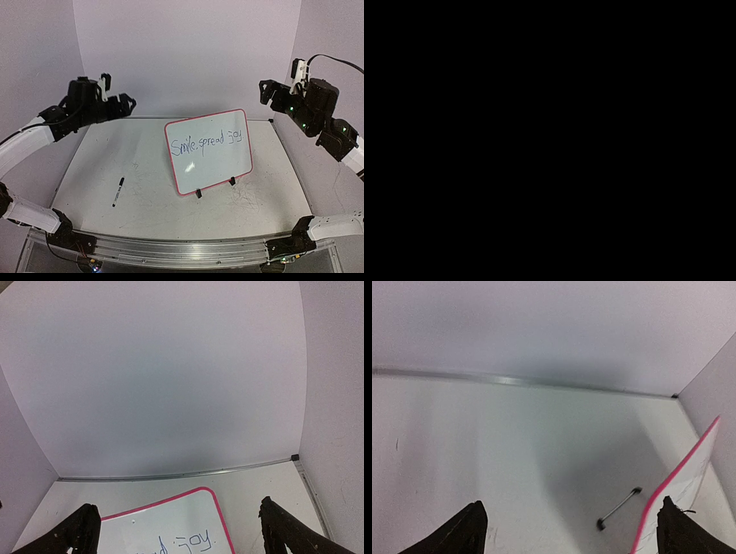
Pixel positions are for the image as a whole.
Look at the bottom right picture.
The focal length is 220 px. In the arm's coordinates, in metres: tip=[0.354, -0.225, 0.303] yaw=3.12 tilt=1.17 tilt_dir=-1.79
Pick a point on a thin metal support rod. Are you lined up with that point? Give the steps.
Thin metal support rod: pixel (618, 507)
Spot straight below the gripper: (498, 539)
Gap right in the image: about 0.243 m
Gap up in the image: about 0.083 m
Image right, in the arm's axes = (cos(yaw), sin(yaw)) = (cos(3.12), sin(3.12)) = (-1.000, 0.022)
Image up, in the arm's axes = (-sin(yaw), cos(yaw)) = (-0.022, -1.000)
Move = gap right * image right + gap up * image up = 0.243 * (-1.000, 0.022) + 0.083 * (-0.022, -1.000) = (-0.245, -0.078) m
Target = tip + move = (0.354, -0.225) + (-0.245, -0.078) = (0.109, -0.303) m
Distance to move = sqrt((-0.245)^2 + (-0.078)^2) = 0.257 m
Lined up (within 0.02 m)? 0.257 >= 0.02, so no
